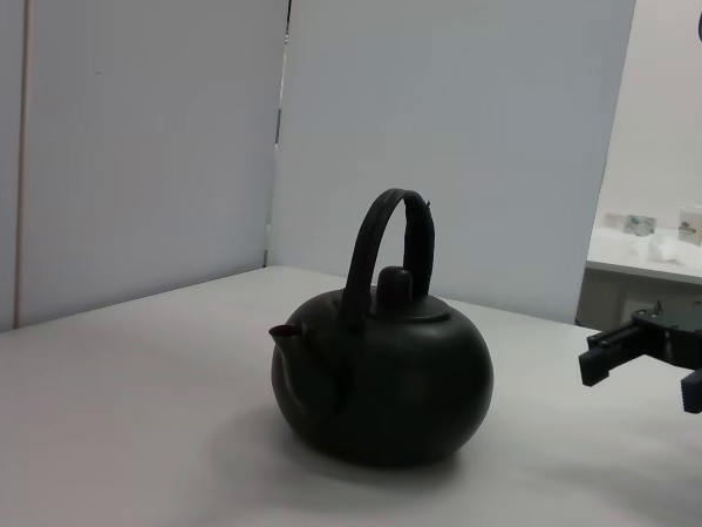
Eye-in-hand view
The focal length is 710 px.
Q1. Estimate how far from the lens the point at (336, 383) is. Tell me briefly.
A1. The point at (336, 383) sits about 377 millimeters away.

Q2. what depth is the point at (252, 114) at
Tell me briefly.
A2. Close to 842 millimeters.

Q3. How far is the point at (334, 180) away from the point at (336, 383)? Tell me briefly.
A3. Around 542 millimeters, point to point.

Q4. Please tell me whether the point at (363, 272) or the point at (417, 137) is farther from the camera. Tell me briefly.
A4. The point at (417, 137) lies farther out.

Q5. What's the distance from my viewpoint to the point at (619, 258)? Tell me briefly.
A5. About 1702 millimeters from the camera.

Q6. At what distance from the camera does the point at (260, 41) appear? Tell me briefly.
A6. 828 millimeters, roughly.

